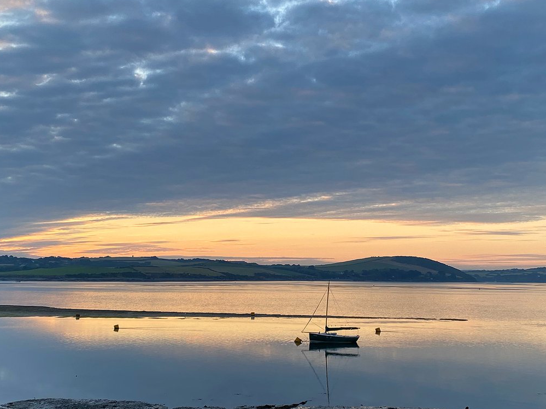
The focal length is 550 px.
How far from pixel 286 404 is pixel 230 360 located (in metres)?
18.5

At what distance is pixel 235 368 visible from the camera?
4844 cm

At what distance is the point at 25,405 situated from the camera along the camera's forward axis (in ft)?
111

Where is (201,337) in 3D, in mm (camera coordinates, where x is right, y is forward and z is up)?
(-8954, 69485, -16892)

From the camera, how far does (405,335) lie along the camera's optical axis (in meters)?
75.2

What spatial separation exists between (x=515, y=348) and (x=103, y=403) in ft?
158

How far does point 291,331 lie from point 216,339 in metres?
15.3

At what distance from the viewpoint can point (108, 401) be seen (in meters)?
35.1

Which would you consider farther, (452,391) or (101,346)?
(101,346)

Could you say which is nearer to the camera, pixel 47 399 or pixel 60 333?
pixel 47 399

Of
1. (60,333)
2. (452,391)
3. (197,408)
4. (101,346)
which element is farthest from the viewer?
(60,333)

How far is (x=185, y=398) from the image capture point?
3675 centimetres

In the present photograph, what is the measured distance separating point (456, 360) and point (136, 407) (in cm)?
3296

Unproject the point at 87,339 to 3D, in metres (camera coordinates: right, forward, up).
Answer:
(-22.61, 67.40, -16.57)

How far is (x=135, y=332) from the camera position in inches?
2920

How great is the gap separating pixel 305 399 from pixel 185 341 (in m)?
31.9

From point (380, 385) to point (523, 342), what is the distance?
36.2m

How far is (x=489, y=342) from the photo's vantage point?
6812 centimetres

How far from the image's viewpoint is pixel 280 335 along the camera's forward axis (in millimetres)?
74218

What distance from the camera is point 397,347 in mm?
63576

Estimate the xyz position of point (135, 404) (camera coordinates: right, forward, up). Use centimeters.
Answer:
(-855, 3436, -1250)

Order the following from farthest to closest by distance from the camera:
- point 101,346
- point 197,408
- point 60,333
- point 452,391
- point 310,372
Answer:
1. point 60,333
2. point 101,346
3. point 310,372
4. point 452,391
5. point 197,408

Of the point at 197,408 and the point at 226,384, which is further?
the point at 226,384
